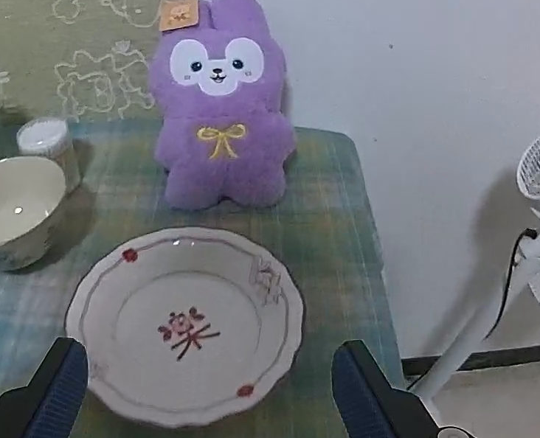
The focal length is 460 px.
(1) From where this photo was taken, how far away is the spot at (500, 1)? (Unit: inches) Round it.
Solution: Depth: 18 inches.
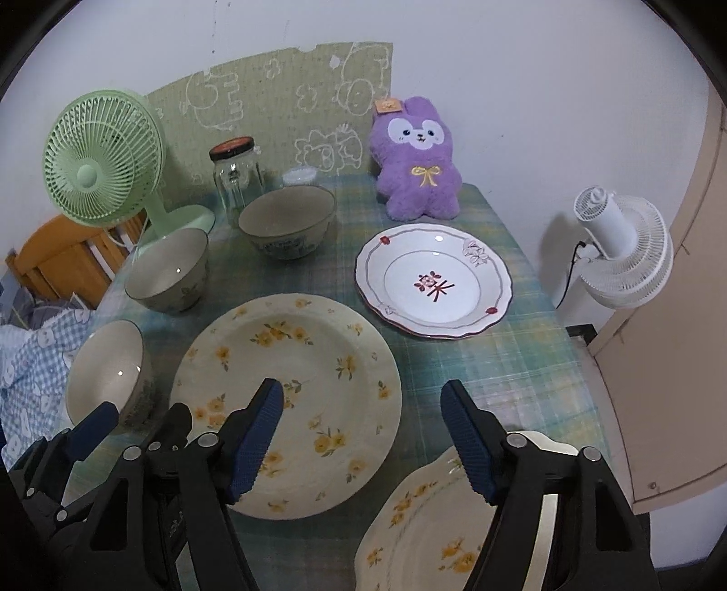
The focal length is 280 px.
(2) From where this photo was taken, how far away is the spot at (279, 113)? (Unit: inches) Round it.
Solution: Depth: 15 inches.
